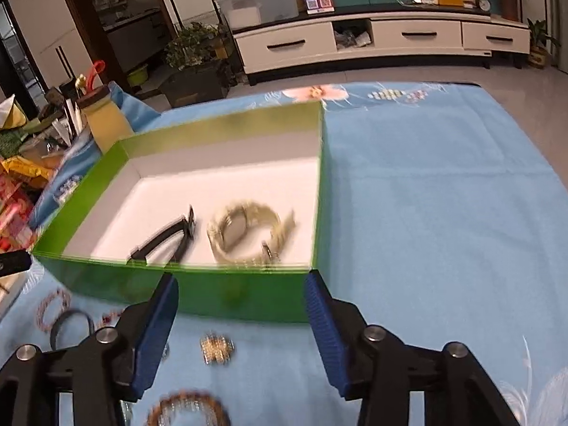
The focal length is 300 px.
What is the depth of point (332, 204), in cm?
27.2
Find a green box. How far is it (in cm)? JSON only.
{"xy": [264, 151], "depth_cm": 33.9}
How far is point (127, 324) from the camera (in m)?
0.082
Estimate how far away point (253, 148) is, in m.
0.340
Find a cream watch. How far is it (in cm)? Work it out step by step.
Location: (229, 227)
Edge pixels: (207, 228), (286, 239)
Apparent size = sqrt((286 - 207)^2 + (239 - 228)^2) = 80 px
Actual size: about 6.6 cm
Depth = focal length * actual size / apparent size = 300 * 6.6 / 80 = 24.8 cm
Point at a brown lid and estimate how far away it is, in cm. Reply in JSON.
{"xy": [102, 91], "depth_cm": 42.4}
